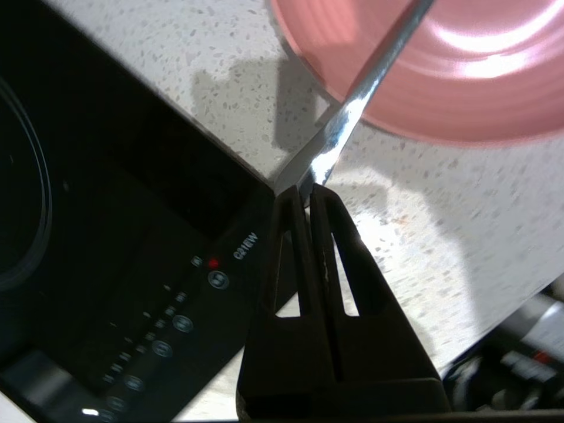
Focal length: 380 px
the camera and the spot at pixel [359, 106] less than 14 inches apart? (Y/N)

Y

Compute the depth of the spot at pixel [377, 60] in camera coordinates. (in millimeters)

Looks like 180 millimeters.

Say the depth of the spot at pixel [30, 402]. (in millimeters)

Its depth is about 331 millimeters.

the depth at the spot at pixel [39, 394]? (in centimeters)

32.5 centimeters from the camera.

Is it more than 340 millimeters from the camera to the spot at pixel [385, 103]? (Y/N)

N

